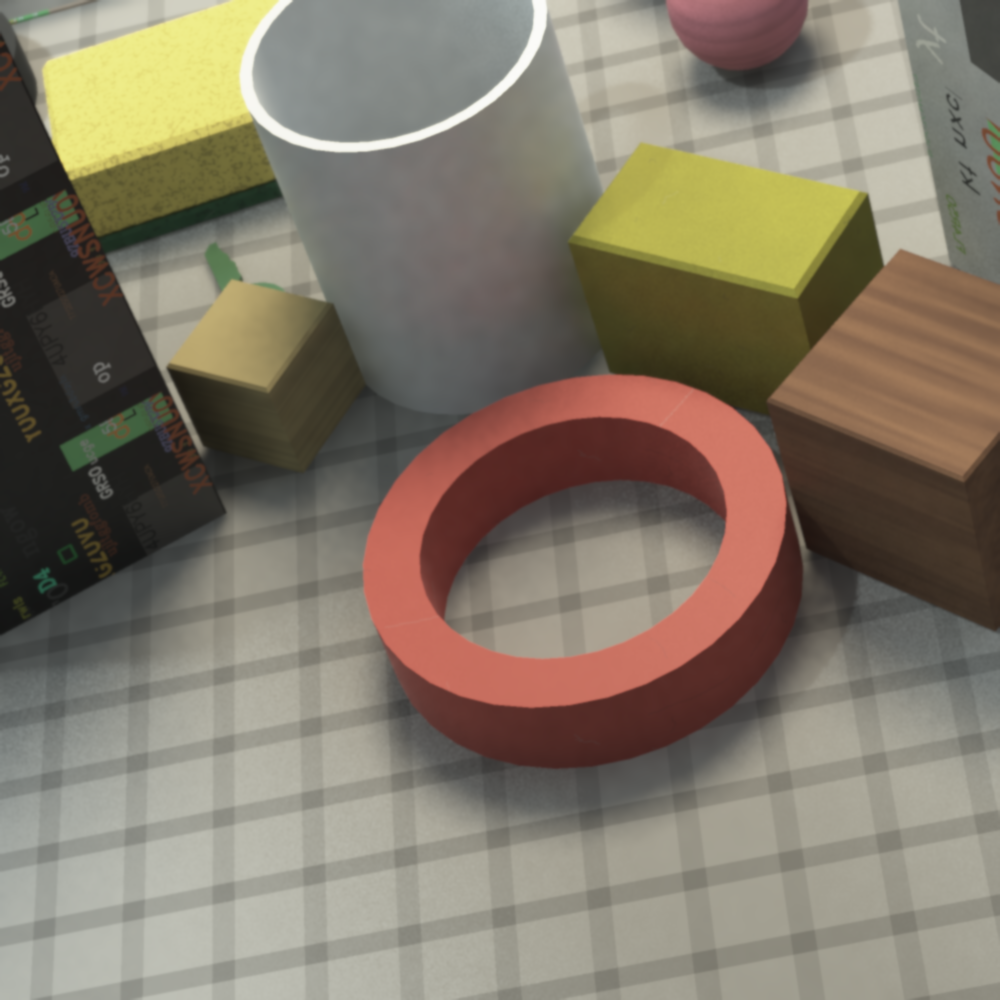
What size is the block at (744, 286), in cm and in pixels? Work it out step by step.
True span ≈ 7.1 cm
Edge pixels: (569, 246), (845, 310)
Span in the image = √((845 - 569)² + (310 - 246)²) = 283 px
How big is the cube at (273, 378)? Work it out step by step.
True span ≈ 4.5 cm
Edge pixels: (197, 325), (337, 423)
Span in the image = √((337 - 197)² + (423 - 325)²) = 171 px
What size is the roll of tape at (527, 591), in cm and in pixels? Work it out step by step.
True span ≈ 10.2 cm
Edge pixels: (382, 643), (788, 501)
Span in the image = √((788 - 382)² + (643 - 501)²) = 430 px
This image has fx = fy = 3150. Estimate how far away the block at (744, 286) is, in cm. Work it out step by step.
Depth = focal length × true span / span in the image = 3150 × 7.1 / 283 = 79.0 cm
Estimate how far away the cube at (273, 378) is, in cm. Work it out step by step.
Depth = focal length × true span / span in the image = 3150 × 4.5 / 171 = 82.9 cm
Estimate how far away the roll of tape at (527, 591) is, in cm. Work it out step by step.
Depth = focal length × true span / span in the image = 3150 × 10.2 / 430 = 74.7 cm
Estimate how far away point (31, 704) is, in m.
0.798
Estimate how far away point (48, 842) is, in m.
0.767
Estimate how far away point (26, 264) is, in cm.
74.8
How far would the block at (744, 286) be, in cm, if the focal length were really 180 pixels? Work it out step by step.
Depth = focal length × true span / span in the image = 180 × 7.1 / 283 = 4.5 cm
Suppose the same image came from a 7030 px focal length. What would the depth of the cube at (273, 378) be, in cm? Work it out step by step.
Depth = focal length × true span / span in the image = 7030 × 4.5 / 171 = 185.0 cm
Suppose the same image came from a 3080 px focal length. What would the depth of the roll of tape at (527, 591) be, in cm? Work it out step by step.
Depth = focal length × true span / span in the image = 3080 × 10.2 / 430 = 73.1 cm
